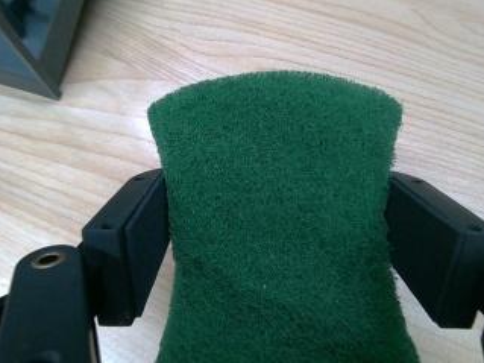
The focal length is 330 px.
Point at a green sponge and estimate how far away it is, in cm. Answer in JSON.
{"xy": [275, 138], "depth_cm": 8.8}
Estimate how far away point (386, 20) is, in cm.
17.1
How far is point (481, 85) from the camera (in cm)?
15.6
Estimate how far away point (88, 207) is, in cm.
13.4
